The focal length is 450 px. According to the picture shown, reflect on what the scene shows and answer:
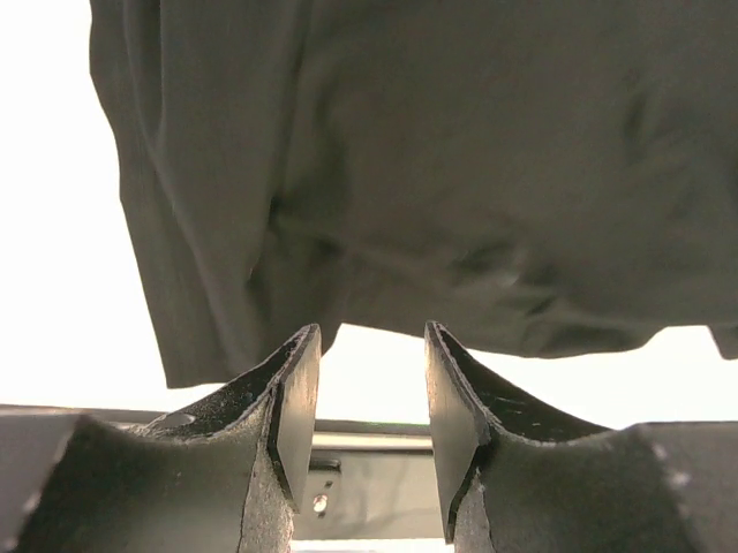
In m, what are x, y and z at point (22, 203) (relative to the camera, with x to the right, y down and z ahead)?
(-0.189, -0.040, 0.239)

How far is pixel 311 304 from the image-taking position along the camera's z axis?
285 mm

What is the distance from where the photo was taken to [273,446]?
87 mm

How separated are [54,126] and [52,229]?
0.058 meters

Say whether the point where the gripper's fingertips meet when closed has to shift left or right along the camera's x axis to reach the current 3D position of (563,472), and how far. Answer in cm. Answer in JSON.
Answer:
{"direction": "right", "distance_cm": 2.1}

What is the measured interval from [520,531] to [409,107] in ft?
0.713

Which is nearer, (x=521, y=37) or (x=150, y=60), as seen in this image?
(x=150, y=60)

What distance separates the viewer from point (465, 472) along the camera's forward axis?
3.50 inches

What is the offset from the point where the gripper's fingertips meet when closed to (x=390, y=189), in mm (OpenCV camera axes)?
(10, -70, 111)

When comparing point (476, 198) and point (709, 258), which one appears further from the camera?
point (709, 258)

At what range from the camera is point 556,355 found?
0.335 metres

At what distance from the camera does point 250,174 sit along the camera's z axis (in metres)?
0.231

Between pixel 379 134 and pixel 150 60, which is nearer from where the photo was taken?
pixel 150 60

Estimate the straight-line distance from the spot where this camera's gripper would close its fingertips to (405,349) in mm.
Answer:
176

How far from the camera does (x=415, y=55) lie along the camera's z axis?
228mm

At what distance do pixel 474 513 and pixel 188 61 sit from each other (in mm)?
224

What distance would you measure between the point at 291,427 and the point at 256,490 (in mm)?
28

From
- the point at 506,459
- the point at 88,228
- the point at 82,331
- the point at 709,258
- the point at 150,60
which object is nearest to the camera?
the point at 506,459

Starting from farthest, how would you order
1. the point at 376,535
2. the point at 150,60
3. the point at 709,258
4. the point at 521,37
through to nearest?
the point at 376,535
the point at 709,258
the point at 521,37
the point at 150,60

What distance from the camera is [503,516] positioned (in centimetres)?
6.5

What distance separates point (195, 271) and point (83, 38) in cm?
12.7

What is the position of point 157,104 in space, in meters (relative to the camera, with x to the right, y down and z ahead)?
(-0.104, -0.083, 0.212)

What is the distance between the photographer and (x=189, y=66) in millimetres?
214

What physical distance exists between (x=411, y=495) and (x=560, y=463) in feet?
1.293

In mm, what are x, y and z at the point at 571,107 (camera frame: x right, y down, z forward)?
(110, -95, 251)

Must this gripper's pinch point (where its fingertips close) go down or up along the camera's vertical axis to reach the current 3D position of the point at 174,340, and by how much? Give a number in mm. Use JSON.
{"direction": "down", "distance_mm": 22}

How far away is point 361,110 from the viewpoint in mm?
237
